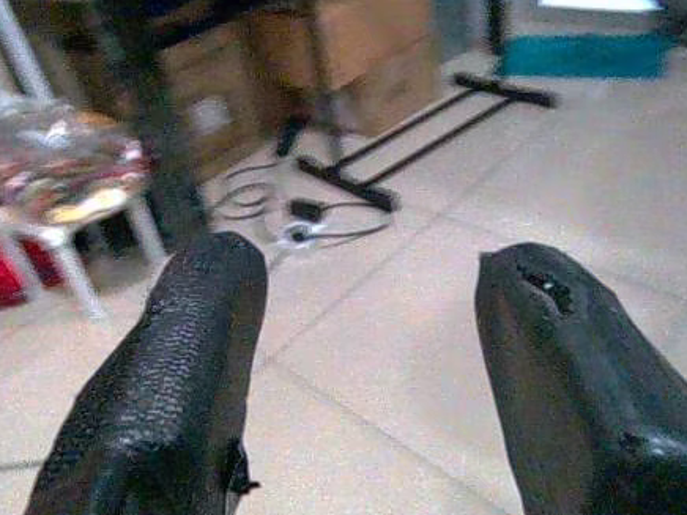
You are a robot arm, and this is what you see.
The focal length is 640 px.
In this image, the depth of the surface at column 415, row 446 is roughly 1025 mm.
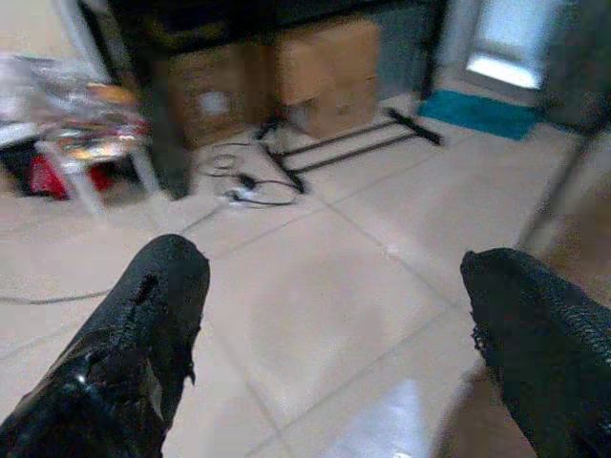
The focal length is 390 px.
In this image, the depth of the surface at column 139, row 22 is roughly 1075 mm.
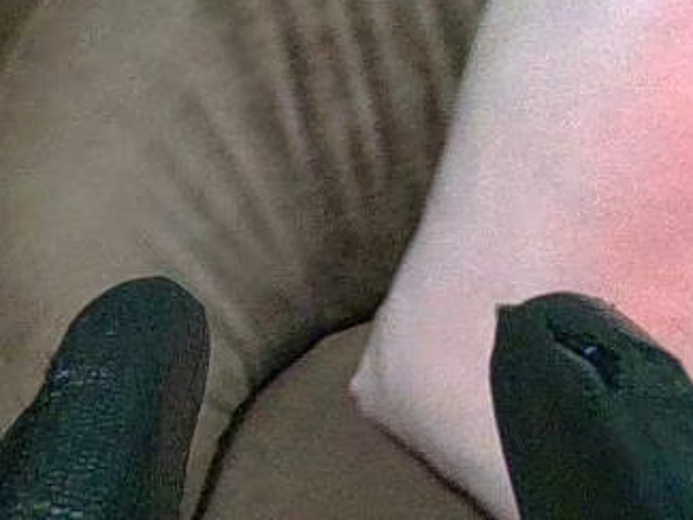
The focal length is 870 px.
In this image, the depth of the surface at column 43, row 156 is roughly 479 mm.
